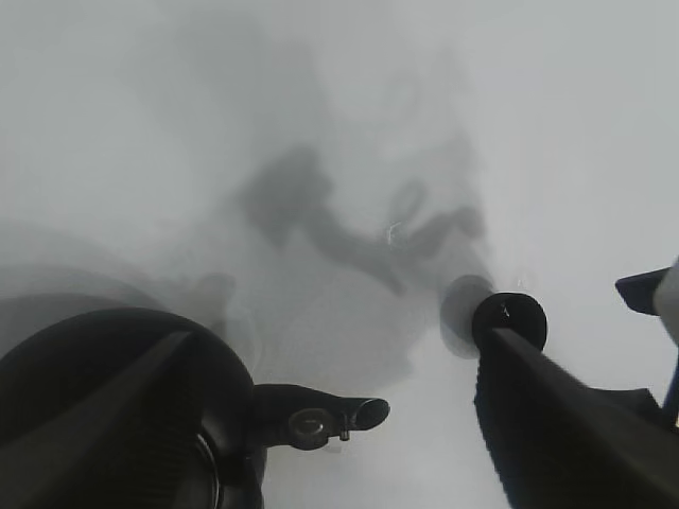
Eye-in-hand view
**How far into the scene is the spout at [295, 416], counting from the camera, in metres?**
Close to 0.260 m.

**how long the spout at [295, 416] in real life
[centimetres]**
It's about 6.4 cm long.

